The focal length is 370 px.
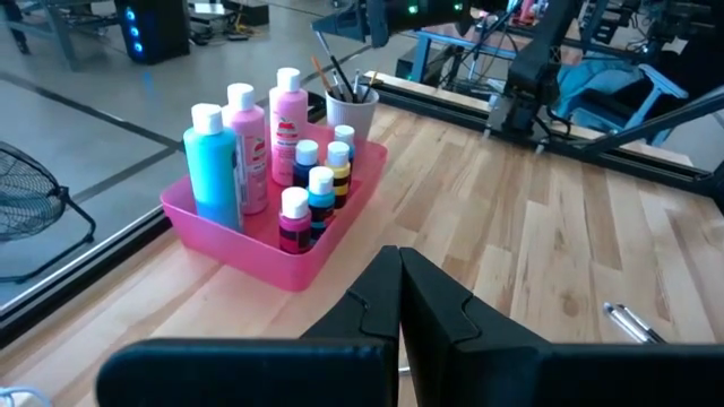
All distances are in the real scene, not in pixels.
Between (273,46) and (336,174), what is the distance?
3891 mm

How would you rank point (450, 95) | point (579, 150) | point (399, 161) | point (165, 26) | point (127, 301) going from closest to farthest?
point (127, 301), point (399, 161), point (579, 150), point (450, 95), point (165, 26)

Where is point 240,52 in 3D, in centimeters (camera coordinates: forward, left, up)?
(361.7, 122.7, 152.5)

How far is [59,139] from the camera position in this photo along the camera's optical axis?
2.084 meters

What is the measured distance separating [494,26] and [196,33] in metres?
3.135

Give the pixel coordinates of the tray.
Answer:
(273, 242)

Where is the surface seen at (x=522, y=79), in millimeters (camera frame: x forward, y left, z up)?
(693, -300, 241)

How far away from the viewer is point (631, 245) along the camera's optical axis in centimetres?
53.0

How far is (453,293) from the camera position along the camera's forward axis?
0.247 feet

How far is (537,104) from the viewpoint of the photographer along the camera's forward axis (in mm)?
715

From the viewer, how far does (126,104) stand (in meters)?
2.517

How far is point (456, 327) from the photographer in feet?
0.204

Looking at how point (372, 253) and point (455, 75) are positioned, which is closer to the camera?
point (372, 253)

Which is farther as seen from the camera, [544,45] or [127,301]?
[544,45]

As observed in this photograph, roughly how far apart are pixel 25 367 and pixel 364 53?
3.819 m

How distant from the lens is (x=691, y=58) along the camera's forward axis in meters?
1.568

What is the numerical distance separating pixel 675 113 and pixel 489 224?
1.370 feet

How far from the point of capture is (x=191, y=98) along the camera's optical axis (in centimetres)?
270.0
